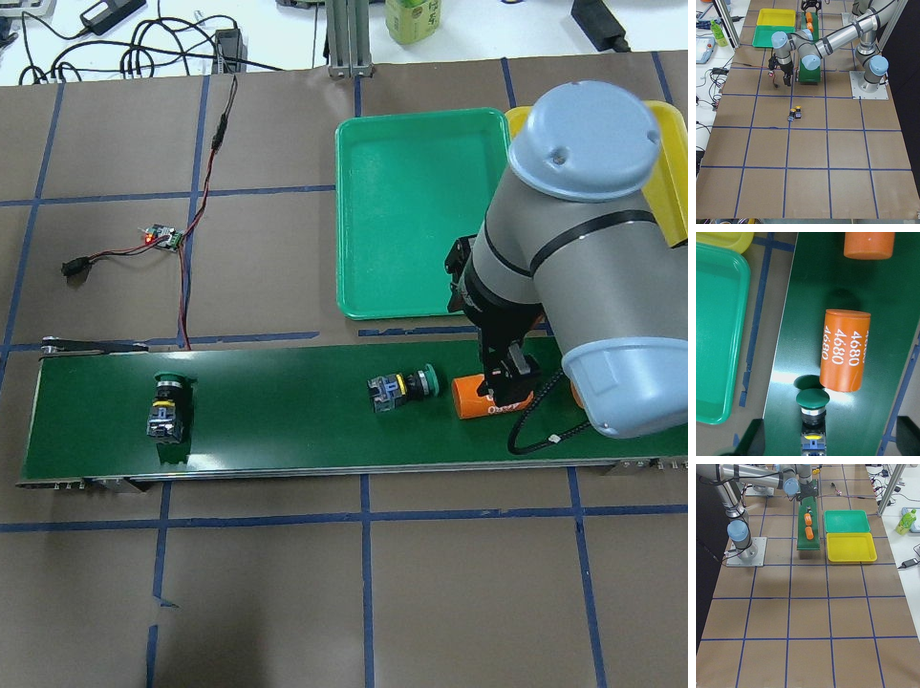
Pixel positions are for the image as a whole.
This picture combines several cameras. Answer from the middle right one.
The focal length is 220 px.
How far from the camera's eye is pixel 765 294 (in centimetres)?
31.0

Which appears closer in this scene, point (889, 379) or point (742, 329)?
point (889, 379)

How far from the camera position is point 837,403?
0.262 metres

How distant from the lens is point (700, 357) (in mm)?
333

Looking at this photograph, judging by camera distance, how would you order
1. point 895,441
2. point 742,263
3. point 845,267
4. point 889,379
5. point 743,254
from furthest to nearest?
point 895,441 → point 743,254 → point 742,263 → point 889,379 → point 845,267

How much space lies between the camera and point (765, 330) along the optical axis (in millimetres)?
321

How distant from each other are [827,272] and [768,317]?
0.122 m

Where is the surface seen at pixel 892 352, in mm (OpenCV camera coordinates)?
(95, 10, 242)

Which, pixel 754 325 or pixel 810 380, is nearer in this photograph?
pixel 810 380

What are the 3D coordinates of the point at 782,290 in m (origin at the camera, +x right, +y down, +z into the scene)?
(-0.036, -0.075, 0.307)

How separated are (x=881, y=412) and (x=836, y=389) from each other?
81mm

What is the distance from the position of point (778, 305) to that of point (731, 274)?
7.4 centimetres

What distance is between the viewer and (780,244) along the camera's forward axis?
0.294 m

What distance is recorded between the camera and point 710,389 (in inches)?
13.53

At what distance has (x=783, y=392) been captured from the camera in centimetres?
26.4

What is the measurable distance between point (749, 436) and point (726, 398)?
218 millimetres

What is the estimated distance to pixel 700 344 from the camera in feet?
1.076

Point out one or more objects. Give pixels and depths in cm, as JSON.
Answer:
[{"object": "cylinder", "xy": [844, 351], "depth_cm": 20.7}]
